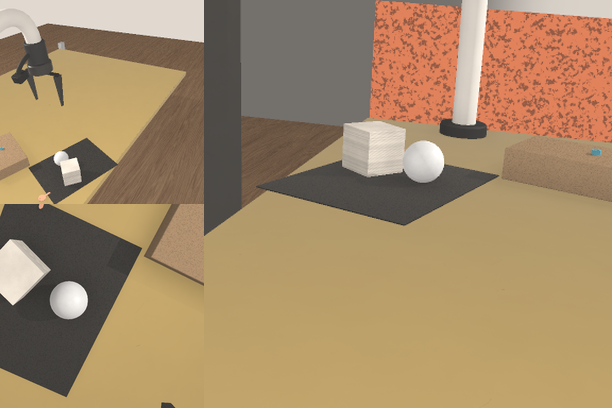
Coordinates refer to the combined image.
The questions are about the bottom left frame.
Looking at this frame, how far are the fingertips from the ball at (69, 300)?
About 22.6 cm.

